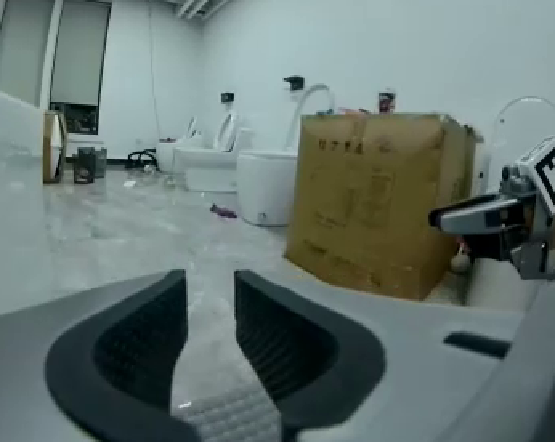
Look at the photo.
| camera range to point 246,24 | 2384 millimetres. |
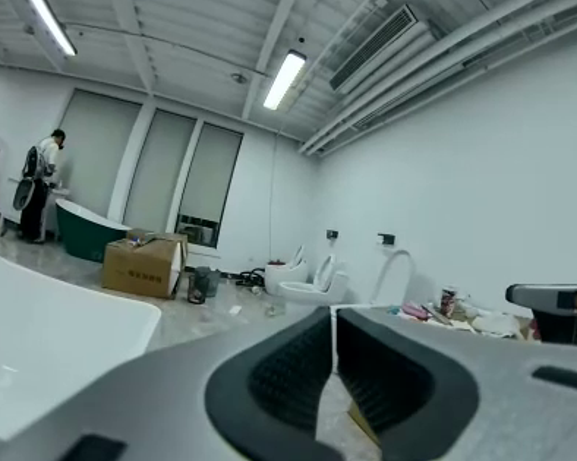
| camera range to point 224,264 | 4091 millimetres. |
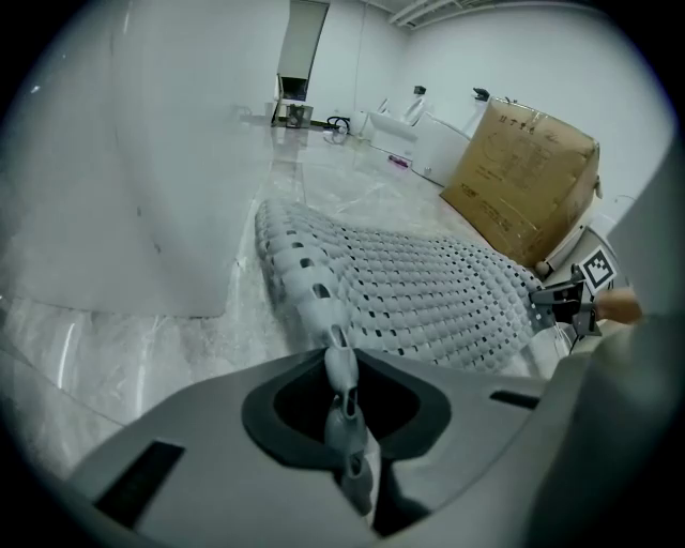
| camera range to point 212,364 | 138 millimetres. |
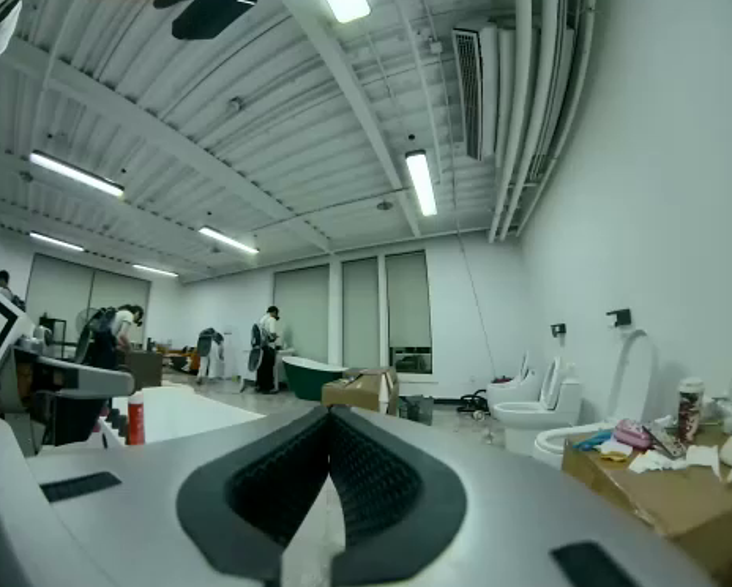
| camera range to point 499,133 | 1809 millimetres. |
